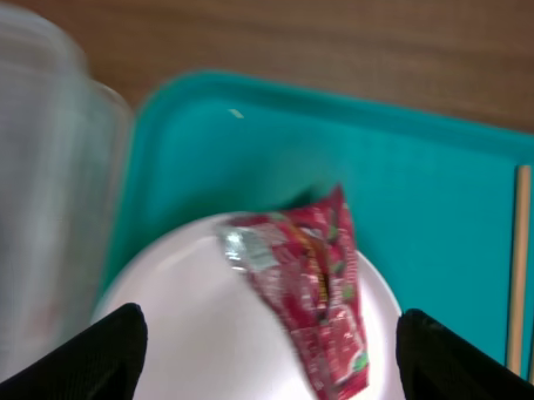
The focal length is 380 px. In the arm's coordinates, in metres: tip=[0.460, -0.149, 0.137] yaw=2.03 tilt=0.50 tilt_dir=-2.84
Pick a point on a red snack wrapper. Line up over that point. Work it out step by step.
Red snack wrapper: pixel (289, 248)
Where the gripper would land: (253, 261)
Offset right in the image ~ 0.018 m
Offset up in the image ~ 0.008 m
Image right, in the arm's axes = (cos(yaw), sin(yaw)) = (cos(2.03), sin(2.03)) = (-0.443, 0.896)
Image up, in the arm's axes = (-sin(yaw), cos(yaw)) = (-0.896, -0.443)
Move = offset right * image right + offset up * image up = 0.018 * (-0.443, 0.896) + 0.008 * (-0.896, -0.443) = (-0.015, 0.013) m
New position = tip + move = (0.460, -0.149) + (-0.015, 0.013) = (0.445, -0.136) m
Length of the move = sqrt((-0.015)**2 + 0.013**2) = 0.01985 m
Lined up already (within 0.02 m)? 0.01985 < 0.02, so yes
